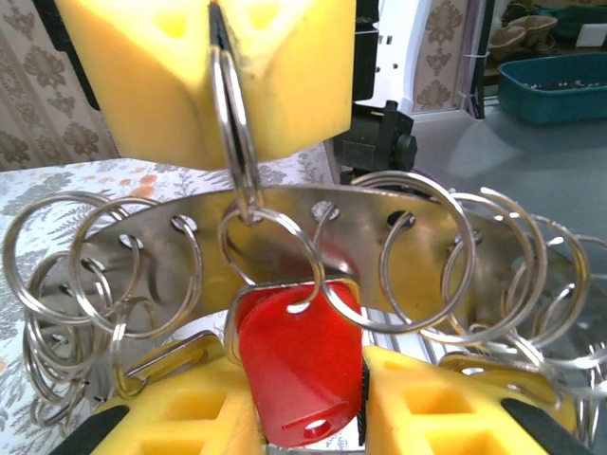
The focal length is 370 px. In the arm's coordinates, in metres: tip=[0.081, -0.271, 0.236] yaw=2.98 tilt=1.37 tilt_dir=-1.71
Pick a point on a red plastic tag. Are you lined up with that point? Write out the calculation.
Red plastic tag: pixel (302, 357)
Going straight down, the gripper lands at: (313, 363)
Offset right in the image ≈ 0.000 m
Offset up in the image ≈ -0.013 m
Image right, in the arm's axes = (cos(yaw), sin(yaw)) = (cos(2.98), sin(2.98)) = (-0.987, 0.161)
Image up, in the arm's axes = (-sin(yaw), cos(yaw)) = (-0.161, -0.987)
Move = offset right · image right + offset up · image up = 0.000 · (-0.987, 0.161) + (-0.013) · (-0.161, -0.987) = (0.002, 0.013) m
Target = tip + move = (0.081, -0.271) + (0.002, 0.013) = (0.083, -0.258) m
Length of the move = √(0.002² + 0.013²) = 0.013 m
Lined up (within 0.02 m)? 0.013 < 0.02, so yes
